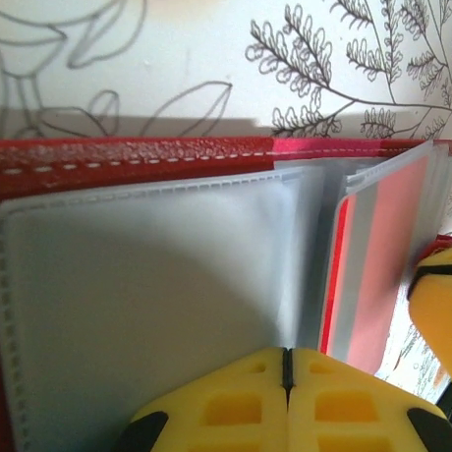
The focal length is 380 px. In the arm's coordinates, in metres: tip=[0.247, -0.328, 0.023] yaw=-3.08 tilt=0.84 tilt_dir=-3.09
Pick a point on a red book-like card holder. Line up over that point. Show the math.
Red book-like card holder: pixel (109, 155)
Going straight down, the gripper lands at: (283, 365)
Offset right in the image: about -0.029 m
Offset up in the image: about 0.059 m
Image right, in the arm's axes = (cos(yaw), sin(yaw)) = (cos(-3.08), sin(-3.08)) = (-0.998, -0.062)
Image up, in the arm's axes = (-sin(yaw), cos(yaw)) = (0.062, -0.998)
Move = offset right * image right + offset up * image up = -0.029 * (-0.998, -0.062) + 0.059 * (0.062, -0.998) = (0.033, -0.057) m
Goal = tip + move = (0.247, -0.328) + (0.033, -0.057) = (0.280, -0.385) m
Length of the move = sqrt(0.033^2 + (-0.057)^2) = 0.066 m
Lined up to begin with (within 0.02 m)? 0.066 >= 0.02, so no
